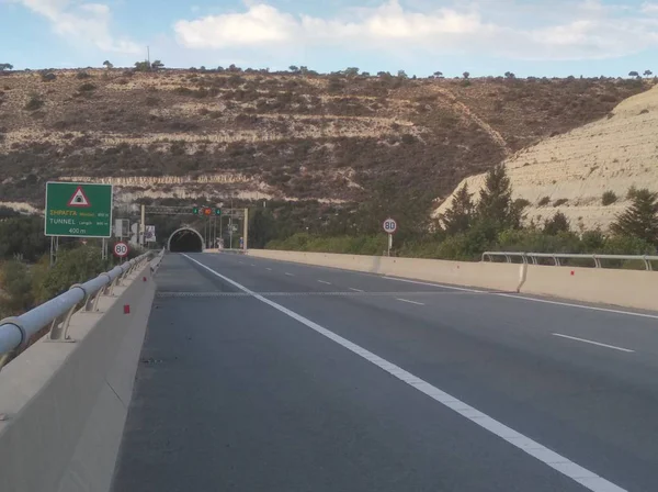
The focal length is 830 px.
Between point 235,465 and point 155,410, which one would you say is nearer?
point 235,465

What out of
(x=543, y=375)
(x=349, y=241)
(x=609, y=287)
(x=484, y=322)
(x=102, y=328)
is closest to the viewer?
(x=102, y=328)

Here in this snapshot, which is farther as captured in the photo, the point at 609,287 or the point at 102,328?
the point at 609,287

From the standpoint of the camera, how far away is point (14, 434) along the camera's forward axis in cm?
415

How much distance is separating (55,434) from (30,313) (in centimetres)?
118

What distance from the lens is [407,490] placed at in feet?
20.9

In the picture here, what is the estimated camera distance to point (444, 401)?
9.56 metres

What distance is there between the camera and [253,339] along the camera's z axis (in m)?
15.2

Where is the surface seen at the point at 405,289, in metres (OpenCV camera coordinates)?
(2.79, 1.58, 30.53)

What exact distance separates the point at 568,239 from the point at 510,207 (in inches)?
590

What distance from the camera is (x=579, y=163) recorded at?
61.7 meters

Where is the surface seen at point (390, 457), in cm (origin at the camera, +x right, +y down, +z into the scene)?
(54, 183, 724)

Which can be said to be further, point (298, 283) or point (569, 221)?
point (569, 221)

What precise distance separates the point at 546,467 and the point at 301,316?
12756 millimetres

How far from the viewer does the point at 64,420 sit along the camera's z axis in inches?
215

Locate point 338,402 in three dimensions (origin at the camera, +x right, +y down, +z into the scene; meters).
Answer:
(0.11, 1.78, 9.52)

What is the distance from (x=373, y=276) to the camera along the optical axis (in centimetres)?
4197

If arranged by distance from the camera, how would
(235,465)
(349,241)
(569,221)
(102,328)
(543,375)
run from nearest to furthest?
(235,465) → (102,328) → (543,375) → (569,221) → (349,241)

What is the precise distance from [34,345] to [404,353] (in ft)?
23.8

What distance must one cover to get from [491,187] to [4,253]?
102 feet

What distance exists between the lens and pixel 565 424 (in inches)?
333

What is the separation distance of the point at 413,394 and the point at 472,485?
3.49 m

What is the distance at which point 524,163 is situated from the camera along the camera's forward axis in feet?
225
